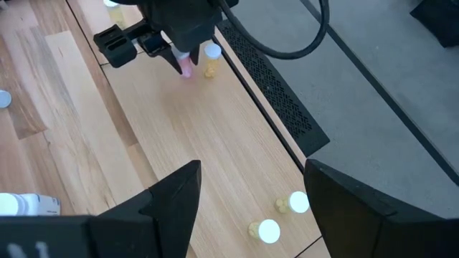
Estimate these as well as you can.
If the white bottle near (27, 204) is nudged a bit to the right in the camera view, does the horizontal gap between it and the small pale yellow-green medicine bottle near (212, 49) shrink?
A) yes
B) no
A)
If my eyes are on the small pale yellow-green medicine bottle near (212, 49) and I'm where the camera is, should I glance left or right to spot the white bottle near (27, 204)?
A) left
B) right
A)
